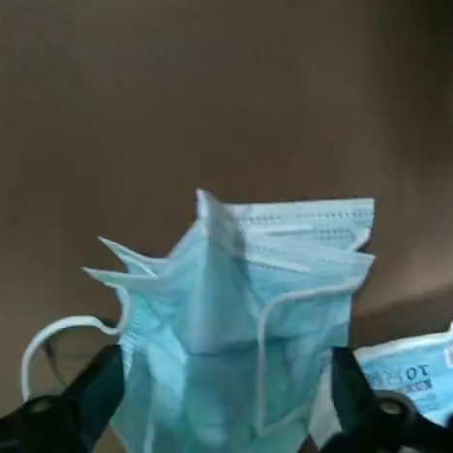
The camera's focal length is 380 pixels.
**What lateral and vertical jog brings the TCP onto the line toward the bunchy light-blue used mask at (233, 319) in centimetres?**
0.3 centimetres right, then 2.0 centimetres up

